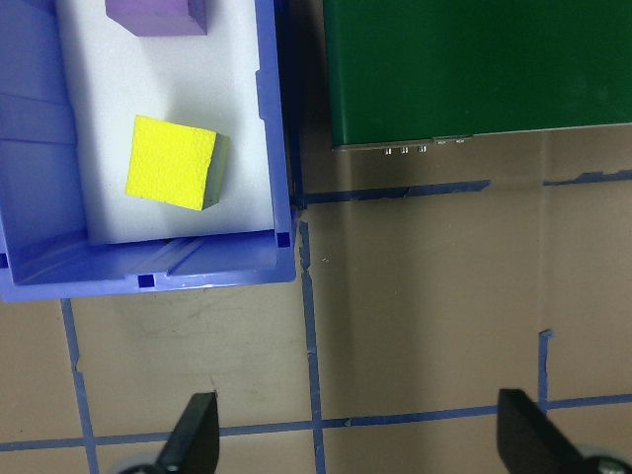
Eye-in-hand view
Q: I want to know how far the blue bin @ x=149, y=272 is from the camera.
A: The camera is 308 millimeters from the blue bin @ x=149, y=272.
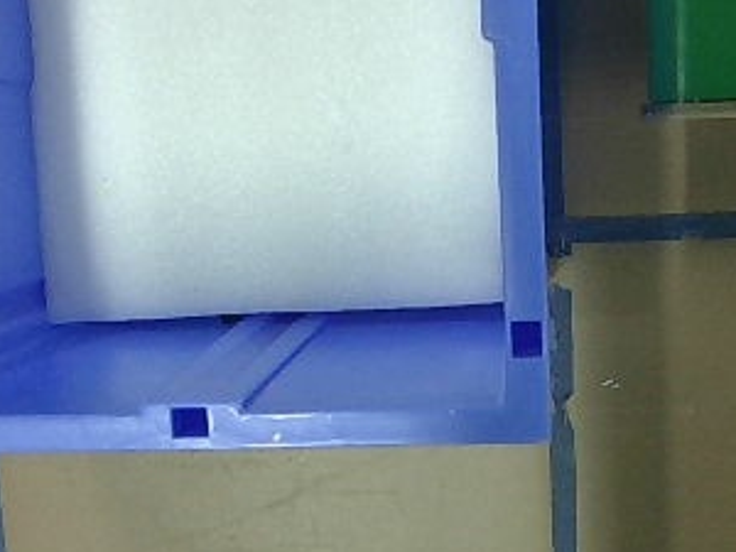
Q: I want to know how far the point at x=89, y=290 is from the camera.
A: The camera is 433 millimeters from the point at x=89, y=290.
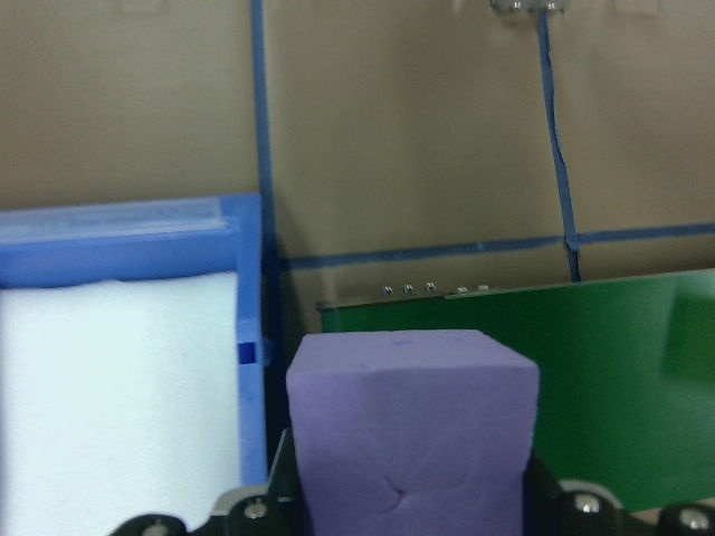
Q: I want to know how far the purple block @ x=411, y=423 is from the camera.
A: The camera is 147 millimeters from the purple block @ x=411, y=423.
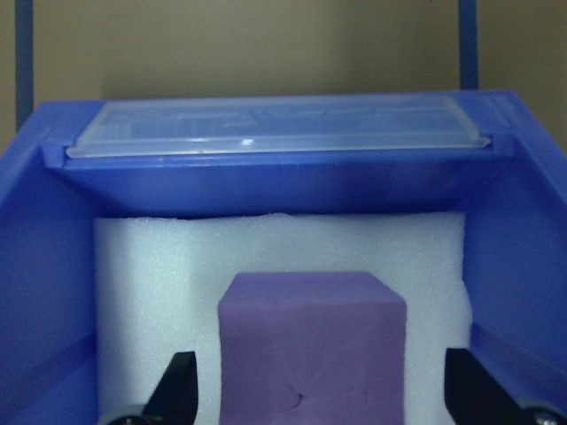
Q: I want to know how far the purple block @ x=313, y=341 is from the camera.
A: The camera is 126 millimeters from the purple block @ x=313, y=341.
